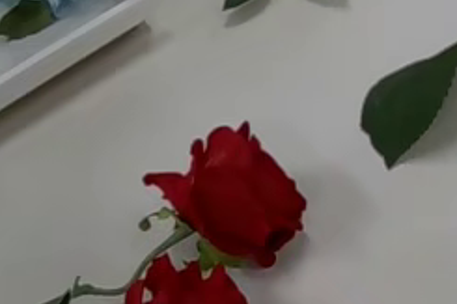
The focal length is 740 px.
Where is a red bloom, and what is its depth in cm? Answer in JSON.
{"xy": [234, 193], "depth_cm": 39.9}
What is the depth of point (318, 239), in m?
0.430
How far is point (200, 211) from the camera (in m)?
0.405
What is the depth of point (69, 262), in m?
0.493
